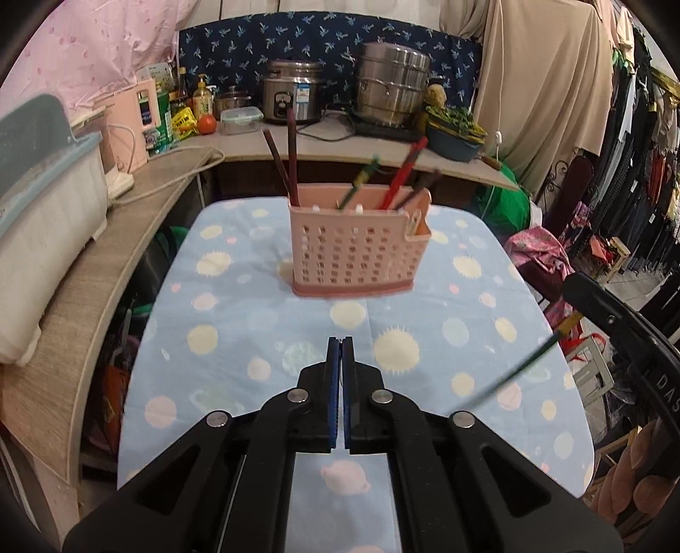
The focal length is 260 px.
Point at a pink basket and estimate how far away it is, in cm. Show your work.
Pixel: (345, 252)
Opposite edges: (292, 240), (428, 240)
Size in pixels = 428 - 292 = 136 px
Real size ≈ 17.6 cm
Distance from the camera = focal length · real size / size in pixels = 260 · 17.6 / 136 = 33.6 cm
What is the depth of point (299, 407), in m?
0.072
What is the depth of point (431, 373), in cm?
30.8
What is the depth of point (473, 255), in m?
0.485
